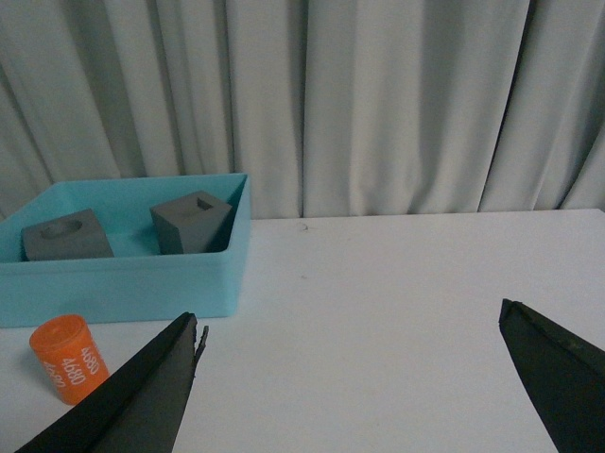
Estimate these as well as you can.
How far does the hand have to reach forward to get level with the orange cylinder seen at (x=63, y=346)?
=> 17.1 centimetres.
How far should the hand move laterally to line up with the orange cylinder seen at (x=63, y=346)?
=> Left by 23.2 centimetres.
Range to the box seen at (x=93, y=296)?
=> 45.3 centimetres.
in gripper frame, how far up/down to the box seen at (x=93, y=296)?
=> Down by 22.6 centimetres.
